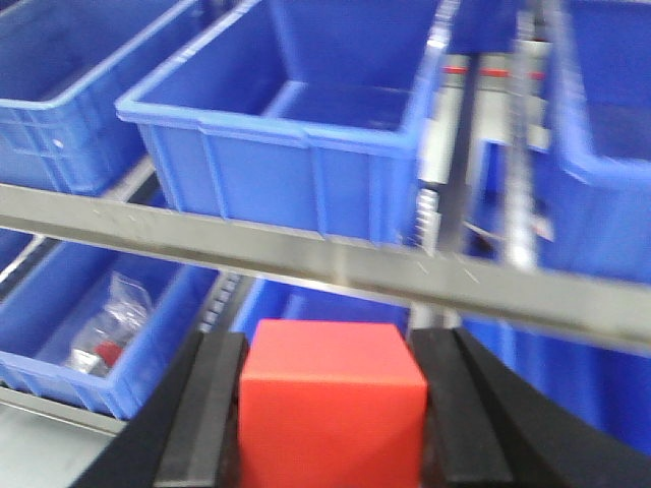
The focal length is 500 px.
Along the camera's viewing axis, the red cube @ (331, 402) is 9cm out.
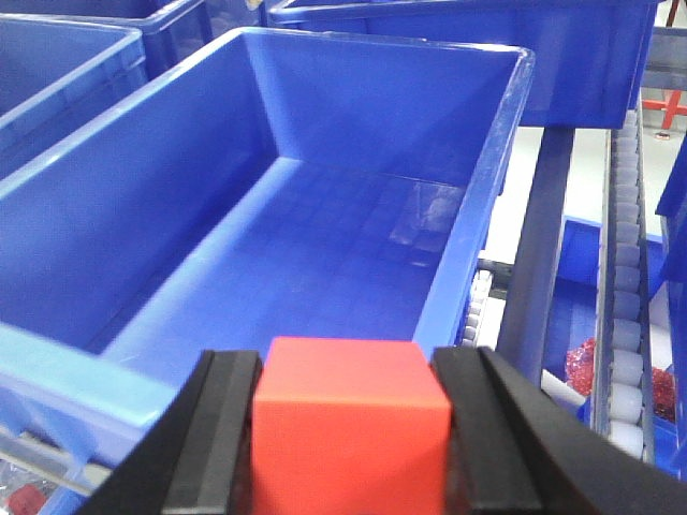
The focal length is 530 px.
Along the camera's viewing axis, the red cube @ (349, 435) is 9cm out.
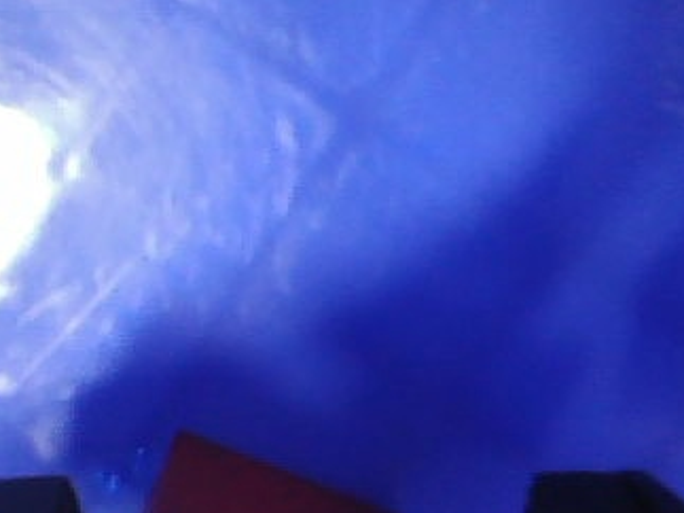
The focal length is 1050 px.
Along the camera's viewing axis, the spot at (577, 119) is 15cm out.
